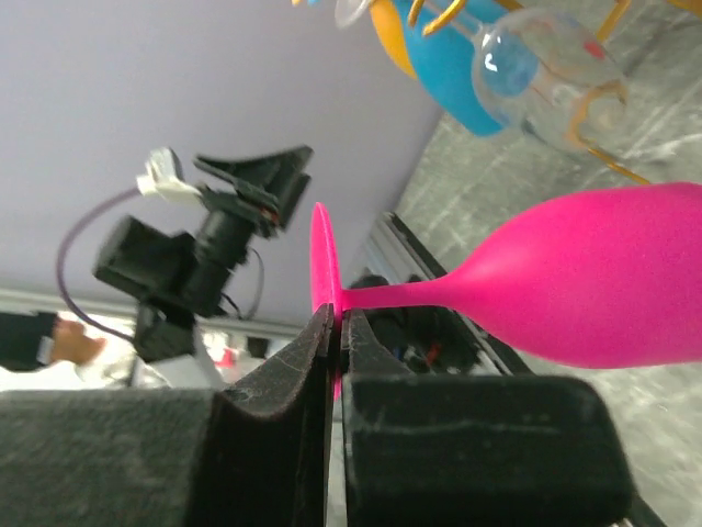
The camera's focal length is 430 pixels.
The pink foot disc located at column 324, row 259 is at a depth of 16.8 centimeters.
The vector from the surface at column 252, row 320 to the pink foot disc located at column 324, row 259 has a length of 76.3 centimeters.
The depth of the surface at column 40, row 276 minus the depth of the surface at column 208, row 294 comes out to 25.9 centimeters.
The distance between the lens and the surface at column 465, row 320 is 60.2 centimeters.
